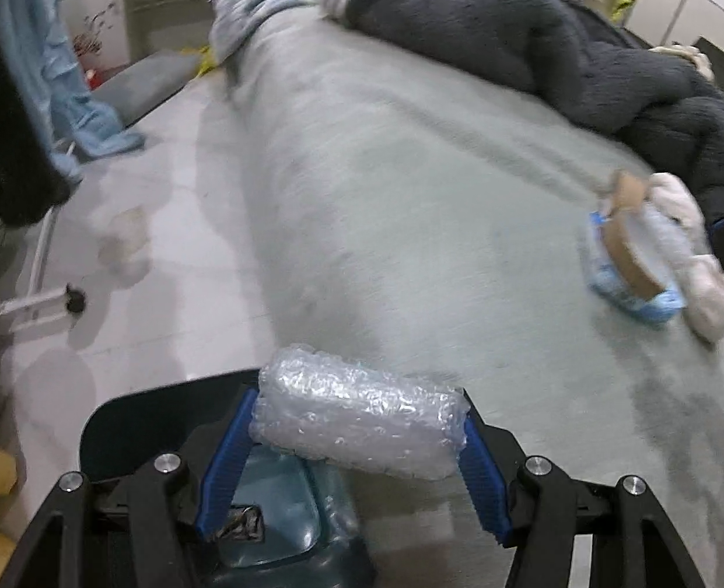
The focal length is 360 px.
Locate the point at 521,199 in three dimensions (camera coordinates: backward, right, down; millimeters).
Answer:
(-209, 103, -61)

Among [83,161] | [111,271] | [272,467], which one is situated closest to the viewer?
[272,467]

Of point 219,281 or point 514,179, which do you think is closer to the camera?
point 514,179

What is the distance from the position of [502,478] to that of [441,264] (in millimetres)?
125

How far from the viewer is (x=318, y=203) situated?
0.798 ft

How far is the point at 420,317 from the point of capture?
174 mm

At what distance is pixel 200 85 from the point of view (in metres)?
1.048

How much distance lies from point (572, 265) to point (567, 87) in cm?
27.3

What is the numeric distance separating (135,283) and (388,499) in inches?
25.58

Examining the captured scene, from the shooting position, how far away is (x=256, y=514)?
1.412ft

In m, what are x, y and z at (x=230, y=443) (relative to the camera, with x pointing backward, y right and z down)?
(-0.083, -0.034, 0.039)

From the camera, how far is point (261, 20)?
46.6 cm

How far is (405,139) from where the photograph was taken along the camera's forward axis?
0.236m

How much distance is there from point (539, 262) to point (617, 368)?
73 millimetres

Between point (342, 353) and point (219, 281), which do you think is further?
point (219, 281)

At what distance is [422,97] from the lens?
0.269 m

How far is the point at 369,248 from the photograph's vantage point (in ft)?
0.665

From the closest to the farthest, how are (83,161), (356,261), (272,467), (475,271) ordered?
(475,271)
(356,261)
(272,467)
(83,161)

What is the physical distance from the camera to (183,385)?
0.874 ft

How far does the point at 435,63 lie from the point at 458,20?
2.36 inches

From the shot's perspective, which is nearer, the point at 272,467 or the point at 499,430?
the point at 499,430

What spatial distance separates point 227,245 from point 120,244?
0.252 meters

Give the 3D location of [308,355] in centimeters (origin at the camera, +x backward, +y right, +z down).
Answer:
(-10.6, -1.6, 1.9)
